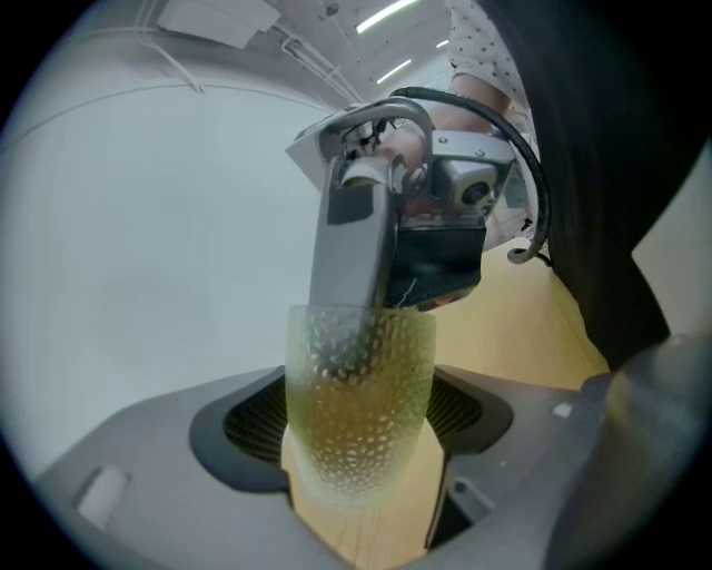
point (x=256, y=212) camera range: 510mm
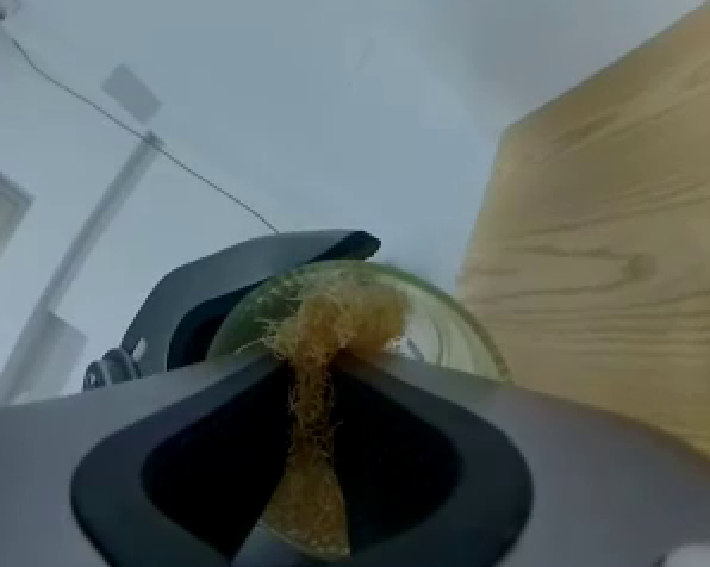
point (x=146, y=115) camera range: 923mm
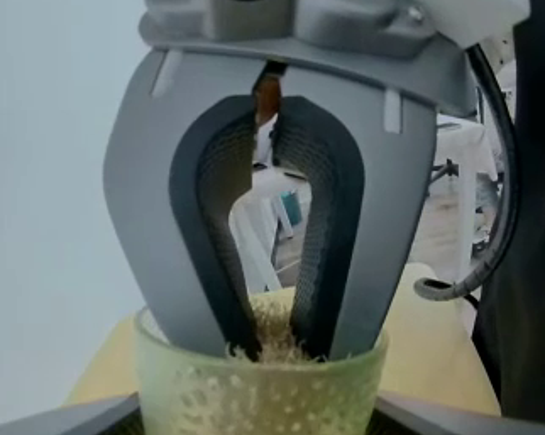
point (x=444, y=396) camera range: 180mm
